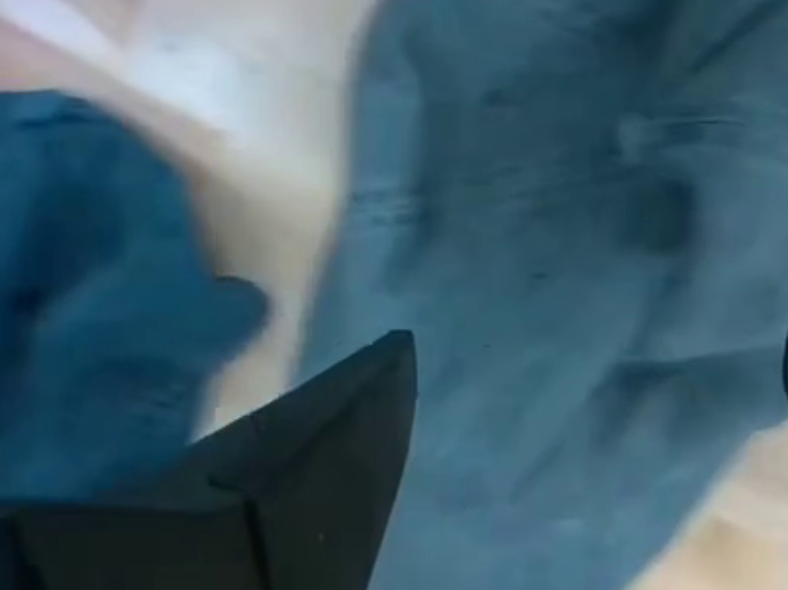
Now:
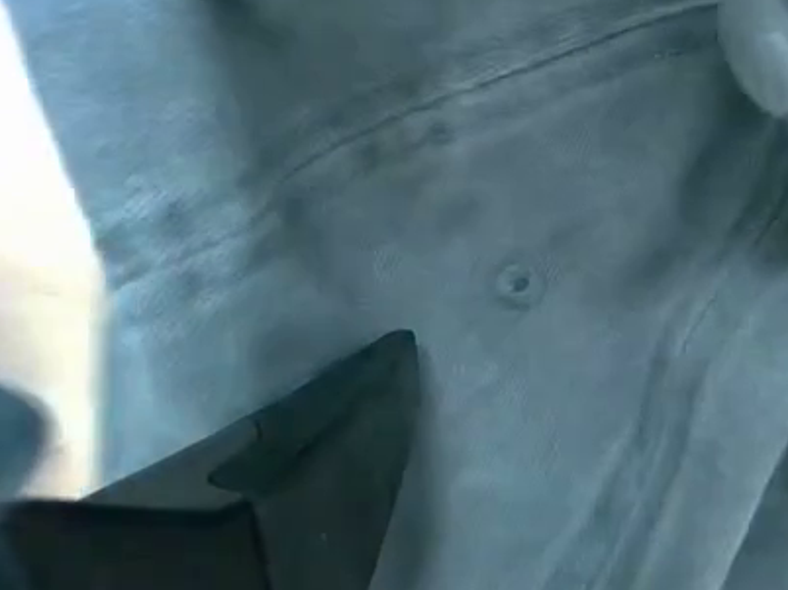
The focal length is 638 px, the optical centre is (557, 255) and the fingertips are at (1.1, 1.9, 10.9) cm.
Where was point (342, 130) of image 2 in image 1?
[461, 188]
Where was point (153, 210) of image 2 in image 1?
[375, 190]
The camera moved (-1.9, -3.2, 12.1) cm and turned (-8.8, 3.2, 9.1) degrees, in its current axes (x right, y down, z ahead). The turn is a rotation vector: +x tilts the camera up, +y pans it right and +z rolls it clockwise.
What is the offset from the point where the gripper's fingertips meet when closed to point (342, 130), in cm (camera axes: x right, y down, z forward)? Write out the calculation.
Match in image 1: (461, 188)
Lens distortion: small
Without the rotation = (461, 188) rotated by (8.8, -3.2, -9.1) degrees = (403, 105)
Parallax in x = 403 − 342 = 61 px
Pixels from centre = 403 − 557 = -154 px
Depth = (focal length × move right − pixels from centre × move ahead) ÷ parallax = (638 × (-1.9) − (-154) × 12.1) ÷ 61 = (-1212.2 − (-1863.4)) ÷ 61 = 651.2 ÷ 61 = 10.7 cm
Right of the camera = (x − centre x) × depth ÷ focal length = (342 − 557) × 10.7 ÷ 638 = -3.6 cm
Down from the camera = (y − centre y) × depth ÷ focal length = (130 − 255) × 10.7 ÷ 638 = -2.1 cm
Offset = (right, down, depth) − fingertips = (-3.6, -2.1, 10.7) − (1.1, 1.9, 10.9) = (-4.7, -4.0, -0.2) cm
Between the fingers? no
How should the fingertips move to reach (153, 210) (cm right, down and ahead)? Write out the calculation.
Match in image 1: (375, 190)
Lens distortion: small
Without the rotation = (375, 190) rotated by (8.8, -3.2, -9.1) degrees = (314, 121)
Parallax in x = 314 − 153 = 161 px
Pixels from centre = 314 − 557 = -243 px
Depth = (focal length × move right − pixels from centre × move ahead) ÷ parallax = (638 × (-1.9) − (-243) × 12.1) ÷ 161 = (-1212.2 − (-2940.3)) ÷ 161 = 1728.1 ÷ 161 = 10.7 cm
Right of the camera = (x − centre x) × depth ÷ focal length = (153 − 557) × 10.7 ÷ 638 = -6.8 cm
Down from the camera = (y − centre y) × depth ÷ focal length = (210 − 255) × 10.7 ÷ 638 = -0.8 cm
Offset = (right, down, depth) − fingertips = (-6.8, -0.8, 10.7) − (1.1, 1.9, 10.9) = (-7.9, -2.7, -0.2) cm
Between the fingers? no
